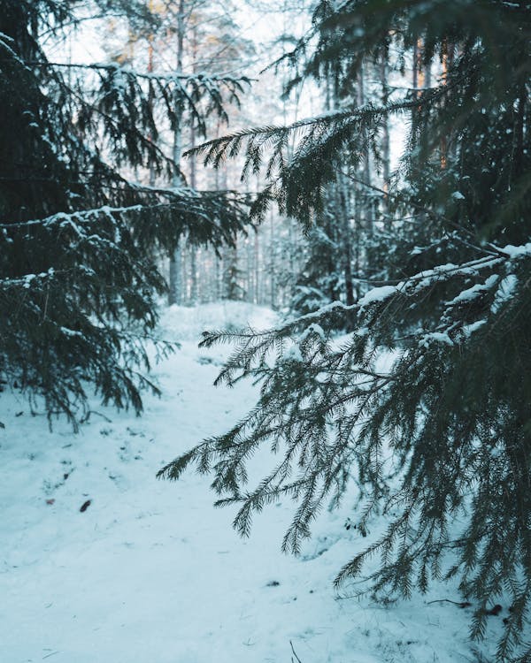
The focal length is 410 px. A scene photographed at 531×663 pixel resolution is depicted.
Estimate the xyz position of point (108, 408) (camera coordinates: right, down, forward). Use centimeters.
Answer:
(-255, 126, 671)

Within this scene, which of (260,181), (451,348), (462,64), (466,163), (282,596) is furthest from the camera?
(260,181)

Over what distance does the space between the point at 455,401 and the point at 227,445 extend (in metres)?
1.11

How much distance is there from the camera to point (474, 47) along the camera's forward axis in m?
2.40

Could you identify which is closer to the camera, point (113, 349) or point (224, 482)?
point (224, 482)

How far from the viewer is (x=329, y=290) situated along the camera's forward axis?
11.1 meters

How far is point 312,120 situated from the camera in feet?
7.65

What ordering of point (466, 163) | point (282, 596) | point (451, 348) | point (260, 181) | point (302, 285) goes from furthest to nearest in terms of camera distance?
point (260, 181)
point (302, 285)
point (282, 596)
point (466, 163)
point (451, 348)

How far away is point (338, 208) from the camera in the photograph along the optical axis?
1060 centimetres

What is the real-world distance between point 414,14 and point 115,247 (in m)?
4.11

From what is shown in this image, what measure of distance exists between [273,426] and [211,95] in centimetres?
498

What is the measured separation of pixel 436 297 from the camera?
119 inches

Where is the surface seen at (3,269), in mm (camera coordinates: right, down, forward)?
(-3038, -725, 4805)

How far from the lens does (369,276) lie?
940cm

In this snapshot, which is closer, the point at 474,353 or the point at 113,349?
the point at 474,353

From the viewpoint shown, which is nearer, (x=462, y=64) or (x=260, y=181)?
(x=462, y=64)

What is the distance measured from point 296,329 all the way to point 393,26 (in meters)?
1.49

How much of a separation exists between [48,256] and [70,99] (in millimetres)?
2271

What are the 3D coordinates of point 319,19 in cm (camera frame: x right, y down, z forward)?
(39, -222, 294)

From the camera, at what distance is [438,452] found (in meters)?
2.25

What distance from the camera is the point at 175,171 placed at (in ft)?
20.5

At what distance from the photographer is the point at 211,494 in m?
5.27

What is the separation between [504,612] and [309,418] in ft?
7.19
